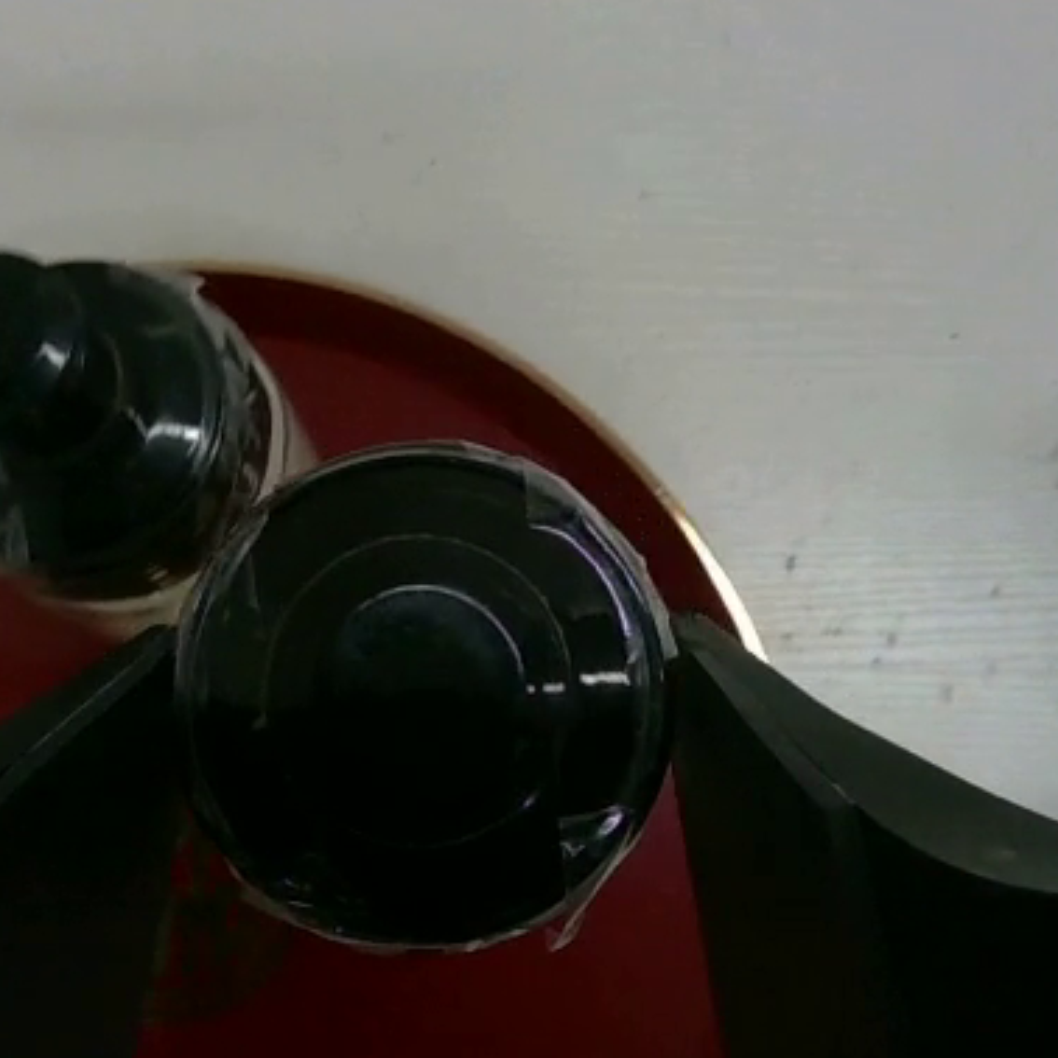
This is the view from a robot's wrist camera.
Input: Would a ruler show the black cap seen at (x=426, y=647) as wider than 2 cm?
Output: yes
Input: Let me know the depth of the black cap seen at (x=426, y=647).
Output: approximately 12 cm
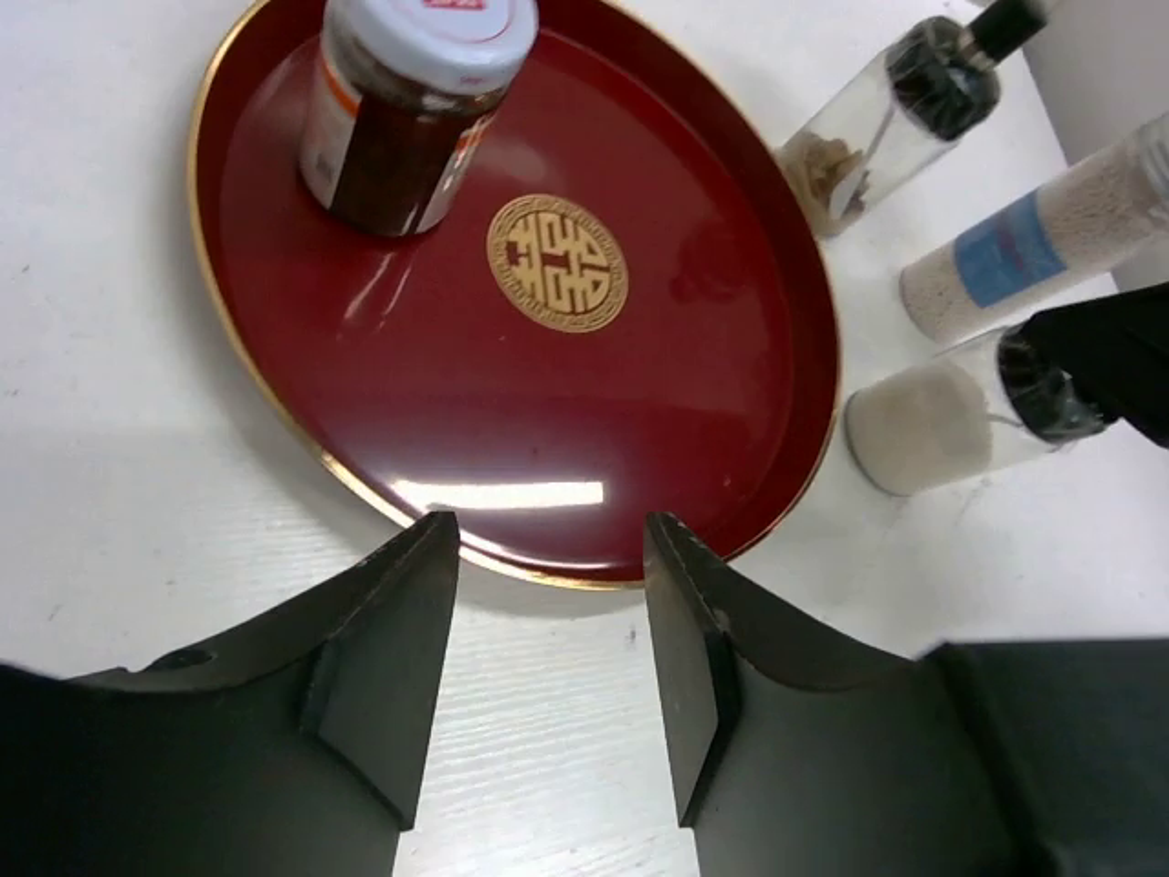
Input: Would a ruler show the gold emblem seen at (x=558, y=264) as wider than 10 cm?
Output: no
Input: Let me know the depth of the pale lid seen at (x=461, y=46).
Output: approximately 21 cm
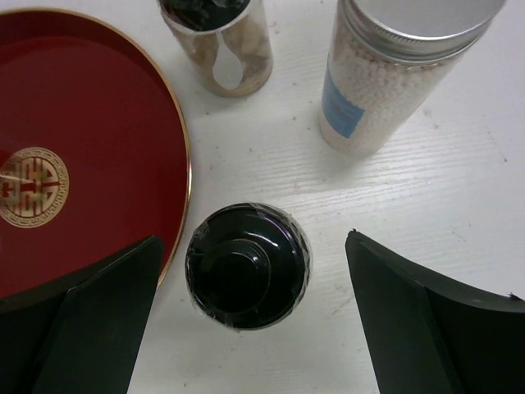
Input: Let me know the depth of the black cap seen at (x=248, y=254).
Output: approximately 11 cm
